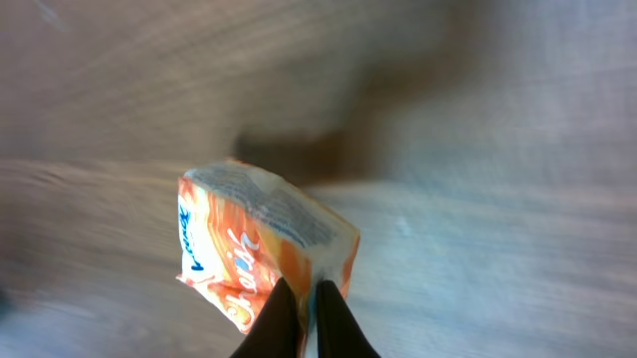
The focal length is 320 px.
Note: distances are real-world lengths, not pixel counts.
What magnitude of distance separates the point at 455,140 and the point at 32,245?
379mm

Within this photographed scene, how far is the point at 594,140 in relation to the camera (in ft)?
0.346

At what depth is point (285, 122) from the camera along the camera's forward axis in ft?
0.479

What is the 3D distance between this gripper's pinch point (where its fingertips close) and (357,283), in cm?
8.2

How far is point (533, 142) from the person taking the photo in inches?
4.43

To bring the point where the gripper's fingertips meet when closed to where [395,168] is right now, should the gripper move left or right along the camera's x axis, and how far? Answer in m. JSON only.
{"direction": "right", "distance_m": 0.034}

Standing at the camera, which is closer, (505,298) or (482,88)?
(482,88)

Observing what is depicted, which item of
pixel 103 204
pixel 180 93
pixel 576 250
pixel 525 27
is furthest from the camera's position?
pixel 103 204

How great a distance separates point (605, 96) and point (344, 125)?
0.283 feet

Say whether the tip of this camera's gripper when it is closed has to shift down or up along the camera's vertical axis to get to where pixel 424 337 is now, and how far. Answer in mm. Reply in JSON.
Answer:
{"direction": "down", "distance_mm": 50}

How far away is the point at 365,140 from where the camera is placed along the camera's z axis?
0.444 feet

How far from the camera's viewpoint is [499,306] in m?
0.145

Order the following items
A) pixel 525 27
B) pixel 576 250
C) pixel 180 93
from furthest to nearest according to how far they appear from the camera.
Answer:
pixel 180 93 > pixel 576 250 > pixel 525 27

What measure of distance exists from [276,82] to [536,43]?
0.095 metres

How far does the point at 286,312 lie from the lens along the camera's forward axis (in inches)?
2.85

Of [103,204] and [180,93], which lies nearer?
[180,93]

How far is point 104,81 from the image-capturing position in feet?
0.582

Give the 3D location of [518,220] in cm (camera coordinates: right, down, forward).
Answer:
(7.9, 1.7, 12.6)

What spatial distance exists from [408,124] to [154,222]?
0.176 meters

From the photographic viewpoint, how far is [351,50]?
0.122m

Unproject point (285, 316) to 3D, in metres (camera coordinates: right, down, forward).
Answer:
(-0.007, 0.031, 0.071)

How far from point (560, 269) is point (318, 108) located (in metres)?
0.118

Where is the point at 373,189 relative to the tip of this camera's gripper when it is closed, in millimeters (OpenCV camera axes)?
(26, -30, 49)

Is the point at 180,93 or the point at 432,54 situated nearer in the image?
the point at 432,54

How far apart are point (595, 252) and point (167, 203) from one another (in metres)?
0.214

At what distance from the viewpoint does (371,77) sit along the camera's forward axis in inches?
4.86

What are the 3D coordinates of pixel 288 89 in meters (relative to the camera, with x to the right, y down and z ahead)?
(-0.012, -0.038, 0.139)
